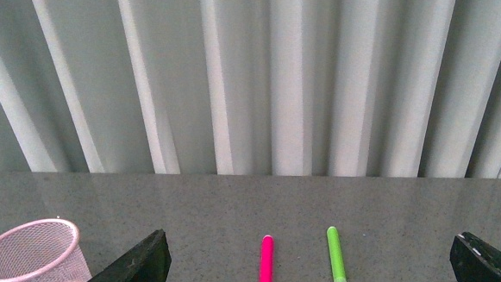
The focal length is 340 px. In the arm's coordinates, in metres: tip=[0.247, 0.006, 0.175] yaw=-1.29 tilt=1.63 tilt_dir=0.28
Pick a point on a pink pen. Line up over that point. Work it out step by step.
Pink pen: pixel (265, 277)
Spot straight below the gripper: below the picture
Gap right in the picture ≈ -0.029 m
Gap up in the picture ≈ 0.233 m
Picture right, in the arm's axes = (cos(yaw), sin(yaw)) = (cos(-1.29), sin(-1.29)) = (0.277, -0.961)
Picture up, in the arm's axes = (-sin(yaw), cos(yaw)) = (0.961, 0.277)
Move = gap right × picture right + gap up × picture up = -0.029 × (0.277, -0.961) + 0.233 × (0.961, 0.277) = (0.216, 0.092) m
Goal = tip + move = (0.247, 0.006) + (0.216, 0.092) = (0.463, 0.098) m
Distance to move = √(0.216² + 0.092²) = 0.235 m
Already lined up (within 0.02 m)? 0.235 ≥ 0.02, so no
